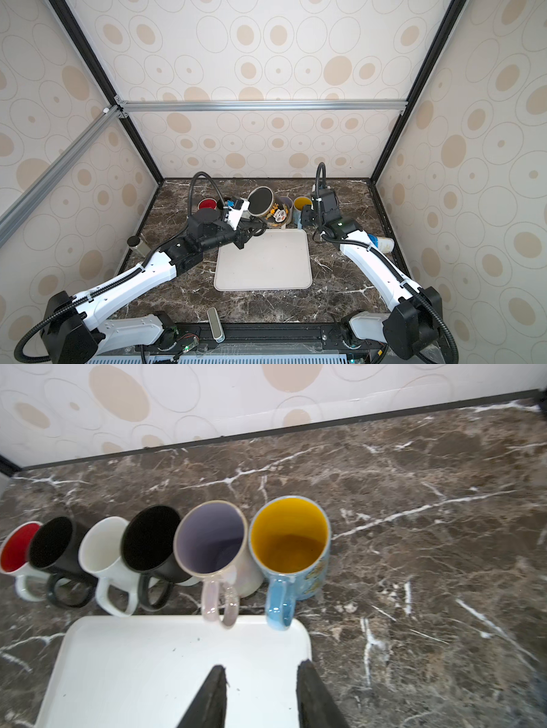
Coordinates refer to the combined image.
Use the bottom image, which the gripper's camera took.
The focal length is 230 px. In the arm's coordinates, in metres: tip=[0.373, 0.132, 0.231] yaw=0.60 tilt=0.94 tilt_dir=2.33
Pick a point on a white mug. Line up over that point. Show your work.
White mug: pixel (103, 546)
Going straight down, the gripper lands at: (297, 668)
Error right in the image: about -0.277 m
Error up in the image: about 0.159 m
Image right, in the arm's axes = (cos(yaw), sin(yaw)) = (cos(0.60), sin(0.60)) = (0.825, 0.565)
Image up, in the arm's axes = (-sin(yaw), cos(yaw)) = (-0.565, 0.825)
Move = error right * image right + error up * image up = -0.277 * (0.825, 0.565) + 0.159 * (-0.565, 0.825) = (-0.318, -0.025) m
Goal = tip + move = (0.373, 0.132) + (-0.318, -0.025) = (0.055, 0.107) m
Distance to move = sqrt((-0.318)^2 + (-0.025)^2) = 0.319 m
Lined up before moving (within 0.02 m)? 0.319 >= 0.02, so no
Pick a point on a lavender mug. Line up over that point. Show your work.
Lavender mug: pixel (211, 537)
Going straight down, the gripper lands at: (297, 668)
Error right in the image: about -0.101 m
Error up in the image: about 0.154 m
Image right, in the arm's axes = (cos(yaw), sin(yaw)) = (cos(0.60), sin(0.60)) = (0.825, 0.565)
Image up, in the arm's axes = (-sin(yaw), cos(yaw)) = (-0.565, 0.825)
Move = error right * image right + error up * image up = -0.101 * (0.825, 0.565) + 0.154 * (-0.565, 0.825) = (-0.170, 0.070) m
Goal = tip + move = (0.373, 0.132) + (-0.170, 0.070) = (0.203, 0.202) m
Distance to move = sqrt((-0.170)^2 + 0.070^2) = 0.184 m
Lined up before moving (within 0.02 m)? 0.184 >= 0.02, so no
